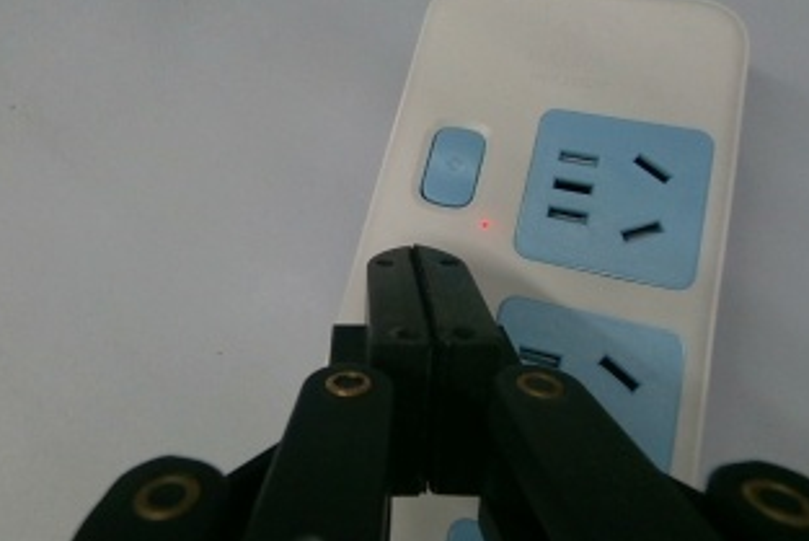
Question: The blue switch seen at 458,146 length, in cm? Reply in plain English.
Answer: At full length, the blue switch seen at 458,146 measures close to 1.7 cm.

Question: Can you estimate how wide the blue switch seen at 458,146 actually is, in cm? Reply in plain English.
Answer: From the image, the width of the blue switch seen at 458,146 is estimated at 1.1 cm.

Question: Please report the distance between the lens and the blue switch seen at 458,146. (in cm) Reply in plain English.
Answer: The image puts the blue switch seen at 458,146 at a depth of 12.1 cm.

Question: Using depth, how far is the blue switch seen at 458,146 from the white power strip seen at 556,172, in cm? Reply in plain English.
Answer: The actual distance between the blue switch seen at 458,146 and the white power strip seen at 556,172 is close to 2.1 cm.

Question: What's the range from the camera to the white power strip, in cm? Reply in plain English.
Answer: The range from the camera to the white power strip is 11.5 cm.

